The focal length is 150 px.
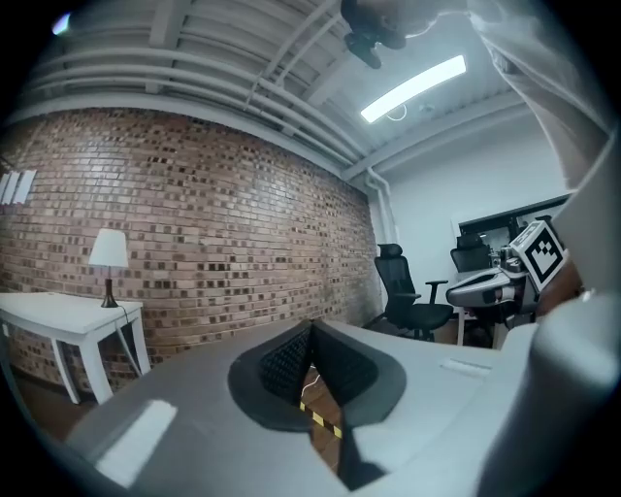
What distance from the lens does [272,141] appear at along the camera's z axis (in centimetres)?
144.7

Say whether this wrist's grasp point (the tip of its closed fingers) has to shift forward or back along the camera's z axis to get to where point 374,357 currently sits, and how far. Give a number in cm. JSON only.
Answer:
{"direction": "back", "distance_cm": 5.1}

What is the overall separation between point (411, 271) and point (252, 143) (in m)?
2.72

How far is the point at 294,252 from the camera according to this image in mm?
1369

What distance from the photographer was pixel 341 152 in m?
2.00

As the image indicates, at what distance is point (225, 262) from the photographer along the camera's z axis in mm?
960

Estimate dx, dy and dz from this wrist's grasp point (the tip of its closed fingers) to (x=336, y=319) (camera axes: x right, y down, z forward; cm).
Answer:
(29.6, 77.9, 144.1)

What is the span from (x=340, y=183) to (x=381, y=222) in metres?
1.08

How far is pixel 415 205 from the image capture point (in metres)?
1.98

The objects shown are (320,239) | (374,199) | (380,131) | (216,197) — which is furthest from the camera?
(374,199)

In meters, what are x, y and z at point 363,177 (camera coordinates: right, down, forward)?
(0.897, -1.163, 2.223)

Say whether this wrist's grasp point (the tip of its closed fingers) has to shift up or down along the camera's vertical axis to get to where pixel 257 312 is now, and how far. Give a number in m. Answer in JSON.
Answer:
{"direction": "down", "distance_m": 0.447}

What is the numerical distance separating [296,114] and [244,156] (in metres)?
0.74

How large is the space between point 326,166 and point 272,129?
92.4 cm

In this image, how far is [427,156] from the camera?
1.79 m

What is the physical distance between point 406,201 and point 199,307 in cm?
288.0

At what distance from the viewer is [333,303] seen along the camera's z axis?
61.70 inches

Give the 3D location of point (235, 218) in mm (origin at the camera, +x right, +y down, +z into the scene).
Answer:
(-579, -219, 1064)

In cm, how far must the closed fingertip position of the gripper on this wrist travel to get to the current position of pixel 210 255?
105.0

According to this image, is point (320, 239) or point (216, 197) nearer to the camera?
point (216, 197)

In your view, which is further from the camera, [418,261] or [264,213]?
[418,261]

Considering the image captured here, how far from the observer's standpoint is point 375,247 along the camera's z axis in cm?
255.1

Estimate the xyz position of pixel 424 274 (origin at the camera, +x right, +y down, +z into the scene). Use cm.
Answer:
(173.0, 41.3, 185.4)

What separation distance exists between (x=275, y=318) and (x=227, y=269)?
1.792 ft

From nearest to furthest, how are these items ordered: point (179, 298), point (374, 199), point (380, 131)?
point (179, 298), point (380, 131), point (374, 199)

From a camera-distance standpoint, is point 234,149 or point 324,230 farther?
point 324,230

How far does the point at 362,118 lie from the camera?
165.1 cm
